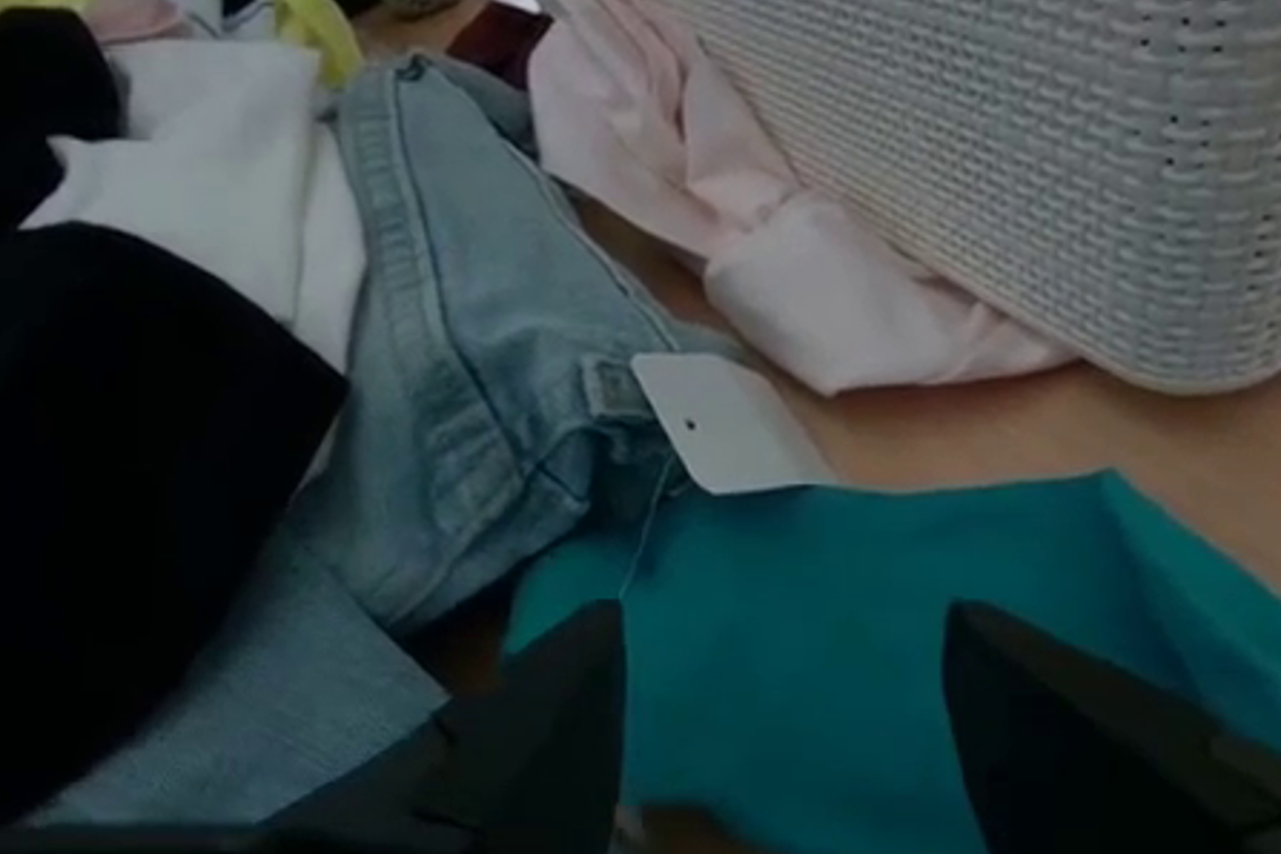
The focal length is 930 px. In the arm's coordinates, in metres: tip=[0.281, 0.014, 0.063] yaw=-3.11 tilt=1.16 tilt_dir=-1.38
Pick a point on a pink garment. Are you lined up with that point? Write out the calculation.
Pink garment: pixel (772, 230)
Spot straight below the gripper: (889, 846)
Error right in the image ≈ -0.002 m
Error up in the image ≈ 0.138 m
Image right, in the arm's axes = (cos(yaw), sin(yaw)) = (cos(-3.11), sin(-3.11)) = (-1.000, -0.032)
Image up, in the arm's axes = (-sin(yaw), cos(yaw)) = (0.032, -1.000)
Move = error right × image right + error up × image up = -0.002 × (-1.000, -0.032) + 0.138 × (0.032, -1.000) = (0.006, -0.138) m
Target = tip + move = (0.281, 0.014) + (0.006, -0.138) = (0.287, -0.124) m
Distance to move = √(0.006² + (-0.138)²) = 0.138 m
Lined up (within 0.02 m)? 0.138 ≥ 0.02, so no
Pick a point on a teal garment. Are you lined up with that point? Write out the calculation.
Teal garment: pixel (921, 672)
Spot straight below the gripper: (889, 846)
Error right in the image ≈ 0.011 m
Error up in the image ≈ 0.030 m
Image right, in the arm's axes = (cos(yaw), sin(yaw)) = (cos(-3.11), sin(-3.11)) = (-1.000, -0.032)
Image up, in the arm's axes = (-sin(yaw), cos(yaw)) = (0.032, -1.000)
Move = error right × image right + error up × image up = 0.011 × (-1.000, -0.032) + 0.030 × (0.032, -1.000) = (-0.010, -0.030) m
Target = tip + move = (0.281, 0.014) + (-0.010, -0.030) = (0.271, -0.016) m
Distance to move = √((-0.010)² + (-0.030)²) = 0.032 m
Lined up (within 0.02 m)? 0.032 ≥ 0.02, so no
